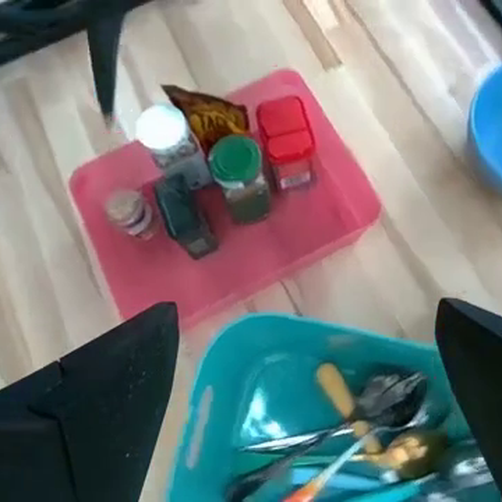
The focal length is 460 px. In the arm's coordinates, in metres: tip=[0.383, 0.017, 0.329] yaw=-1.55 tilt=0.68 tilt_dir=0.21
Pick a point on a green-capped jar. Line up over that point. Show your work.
Green-capped jar: pixel (236, 162)
Spot straight below the gripper: (340, 375)
Gap right in the picture ≈ -0.077 m
Gap up in the picture ≈ 0.170 m
Picture right, in the arm's axes = (cos(yaw), sin(yaw)) = (cos(-1.55), sin(-1.55)) = (0.021, -1.000)
Picture up, in the arm's axes = (-sin(yaw), cos(yaw)) = (1.000, 0.021)
Move = gap right × picture right + gap up × picture up = -0.077 × (0.021, -1.000) + 0.170 × (1.000, 0.021) = (0.168, 0.081) m
New position = tip + move = (0.383, 0.017) + (0.168, 0.081) = (0.551, 0.098) m
Distance to move = √(0.168² + 0.081²) = 0.187 m
Lined up before moving (within 0.02 m)? 0.187 ≥ 0.02, so no
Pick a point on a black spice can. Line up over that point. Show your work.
Black spice can: pixel (188, 221)
Spot straight below the gripper: (340, 375)
Gap right in the picture ≈ -0.126 m
Gap up in the picture ≈ 0.131 m
Picture right, in the arm's axes = (cos(yaw), sin(yaw)) = (cos(-1.55), sin(-1.55)) = (0.021, -1.000)
Picture up, in the arm's axes = (-sin(yaw), cos(yaw)) = (1.000, 0.021)
Move = gap right × picture right + gap up × picture up = -0.126 × (0.021, -1.000) + 0.131 × (1.000, 0.021) = (0.128, 0.129) m
New position = tip + move = (0.383, 0.017) + (0.128, 0.129) = (0.511, 0.146) m
Distance to move = √(0.128² + 0.129²) = 0.182 m
Lined up before moving (within 0.02 m)? 0.182 ≥ 0.02, so no
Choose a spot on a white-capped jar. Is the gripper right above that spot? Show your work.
White-capped jar: pixel (162, 133)
Spot straight below the gripper: (340, 375)
Gap right in the picture ≈ -0.144 m
Gap up in the picture ≈ 0.201 m
Picture right, in the arm's axes = (cos(yaw), sin(yaw)) = (cos(-1.55), sin(-1.55)) = (0.021, -1.000)
Picture up, in the arm's axes = (-sin(yaw), cos(yaw)) = (1.000, 0.021)
Move = gap right × picture right + gap up × picture up = -0.144 × (0.021, -1.000) + 0.201 × (1.000, 0.021) = (0.198, 0.148) m
New position = tip + move = (0.383, 0.017) + (0.198, 0.148) = (0.581, 0.165) m
Distance to move = √(0.198² + 0.148²) = 0.247 m
Lined up (within 0.02 m)? 0.247 ≥ 0.02, so no
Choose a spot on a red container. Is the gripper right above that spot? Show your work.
Red container: pixel (285, 135)
Spot straight below the gripper: (340, 375)
Gap right in the picture ≈ -0.040 m
Gap up in the picture ≈ 0.209 m
Picture right, in the arm's axes = (cos(yaw), sin(yaw)) = (cos(-1.55), sin(-1.55)) = (0.021, -1.000)
Picture up, in the arm's axes = (-sin(yaw), cos(yaw)) = (1.000, 0.021)
Move = gap right × picture right + gap up × picture up = -0.040 × (0.021, -1.000) + 0.209 × (1.000, 0.021) = (0.208, 0.044) m
New position = tip + move = (0.383, 0.017) + (0.208, 0.044) = (0.591, 0.061) m
Distance to move = √(0.208² + 0.044²) = 0.213 m
Lined up (within 0.02 m)? 0.213 ≥ 0.02, so no
